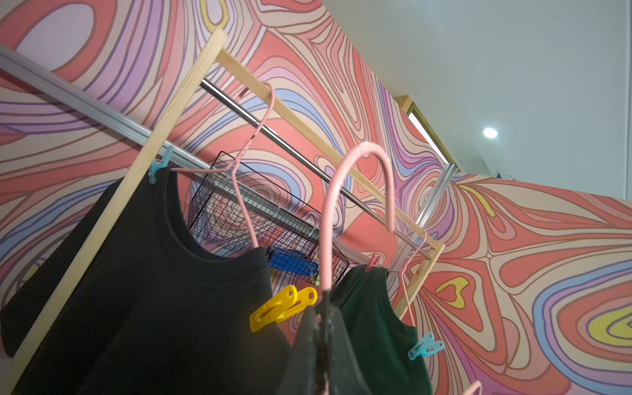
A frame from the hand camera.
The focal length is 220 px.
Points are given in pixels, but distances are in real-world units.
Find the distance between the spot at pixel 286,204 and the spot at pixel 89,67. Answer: 474 millimetres
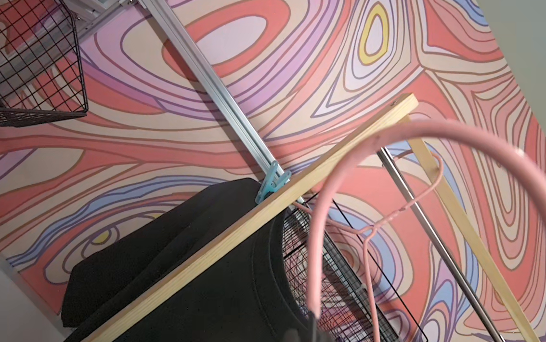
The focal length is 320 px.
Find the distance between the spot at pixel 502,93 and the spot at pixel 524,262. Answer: 346 millimetres
